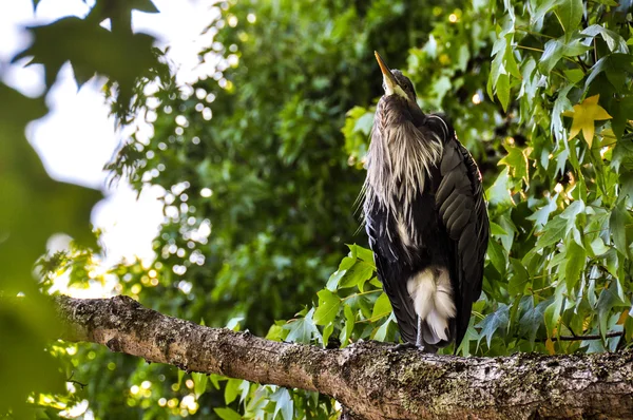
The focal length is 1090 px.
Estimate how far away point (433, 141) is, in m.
2.681
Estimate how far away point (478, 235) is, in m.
2.586
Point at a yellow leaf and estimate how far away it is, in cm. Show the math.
Location: (587, 118)
Edge pixels: (568, 140), (599, 95)
Size in the image = sqrt((599 - 568)**2 + (140 - 95)**2) = 55 px
Actual size ~ 11.4 cm
Depth = focal length * actual size / size in the image = 1090 * 11.4 / 55 = 225.9 cm
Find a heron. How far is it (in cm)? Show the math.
Location: (424, 216)
Edge pixels: (376, 52), (443, 345)
Size in the image = sqrt((443 - 376)**2 + (345 - 52)**2) = 301 px
Actual size ~ 73.8 cm
Depth = focal length * actual size / size in the image = 1090 * 73.8 / 301 = 267.2 cm
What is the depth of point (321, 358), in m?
2.248
